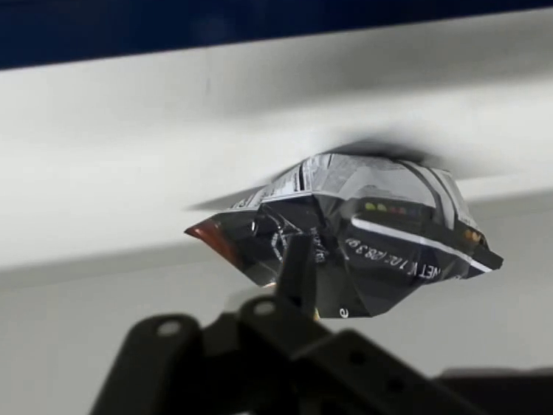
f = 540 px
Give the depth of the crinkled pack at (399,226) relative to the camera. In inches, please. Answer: 10.3 inches
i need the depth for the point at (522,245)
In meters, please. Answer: 0.444 meters
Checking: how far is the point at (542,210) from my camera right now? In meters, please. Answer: 0.445 meters
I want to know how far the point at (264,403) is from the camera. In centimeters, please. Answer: 11.6 centimeters
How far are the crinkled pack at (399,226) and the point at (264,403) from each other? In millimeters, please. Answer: 160 millimeters
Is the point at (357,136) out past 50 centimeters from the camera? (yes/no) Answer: No
